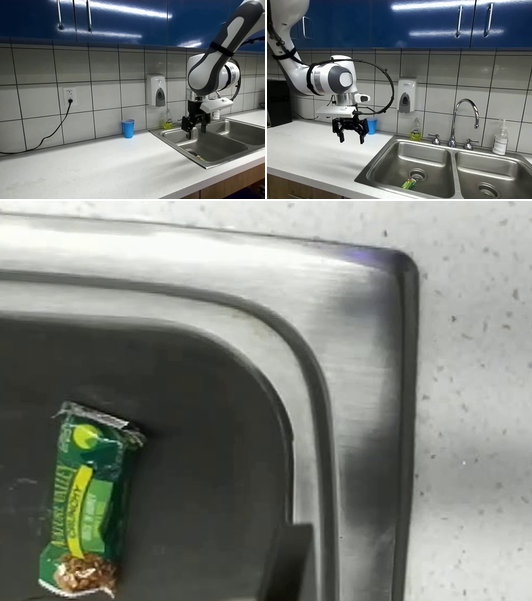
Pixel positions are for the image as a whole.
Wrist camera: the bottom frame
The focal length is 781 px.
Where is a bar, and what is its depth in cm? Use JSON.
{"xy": [90, 500], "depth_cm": 45.5}
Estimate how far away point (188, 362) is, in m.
0.44
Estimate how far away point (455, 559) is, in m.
0.34
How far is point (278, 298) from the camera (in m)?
0.29
